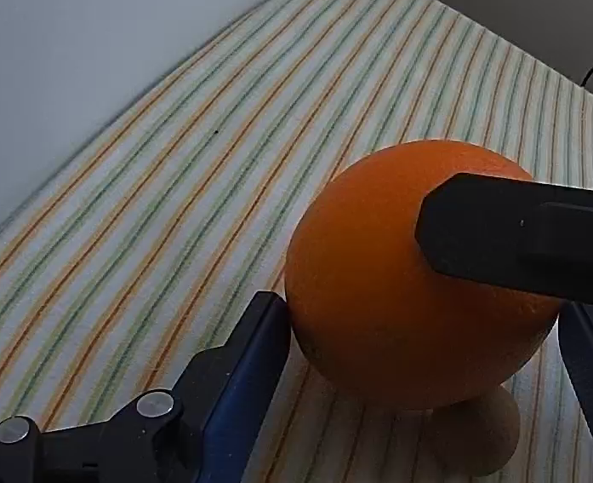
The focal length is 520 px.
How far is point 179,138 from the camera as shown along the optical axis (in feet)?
0.587

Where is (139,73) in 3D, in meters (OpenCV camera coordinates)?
(-0.059, -0.057, 0.178)

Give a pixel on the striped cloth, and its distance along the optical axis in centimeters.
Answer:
[233,126], 18.8 centimeters

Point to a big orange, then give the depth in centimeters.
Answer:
[386, 279], 9.8 centimeters

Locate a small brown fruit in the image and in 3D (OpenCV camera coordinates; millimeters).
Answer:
(476, 437), at (44, 53, 127)

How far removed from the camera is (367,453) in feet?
0.439

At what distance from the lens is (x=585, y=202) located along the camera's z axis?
67 mm

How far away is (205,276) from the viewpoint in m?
0.153

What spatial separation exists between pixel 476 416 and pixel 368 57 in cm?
17.2

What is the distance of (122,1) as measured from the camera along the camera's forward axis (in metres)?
0.141

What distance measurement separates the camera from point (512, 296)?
0.094 m

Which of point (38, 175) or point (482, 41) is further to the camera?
point (482, 41)

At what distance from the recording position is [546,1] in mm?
411

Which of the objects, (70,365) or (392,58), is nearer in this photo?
(70,365)

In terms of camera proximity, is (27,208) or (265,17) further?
(265,17)

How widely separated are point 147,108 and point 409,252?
0.124 metres

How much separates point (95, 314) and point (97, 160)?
0.054 metres

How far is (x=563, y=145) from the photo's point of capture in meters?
0.241

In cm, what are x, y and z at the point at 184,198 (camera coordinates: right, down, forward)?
(-3.7, -1.3, 16.7)

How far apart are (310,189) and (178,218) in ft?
0.159
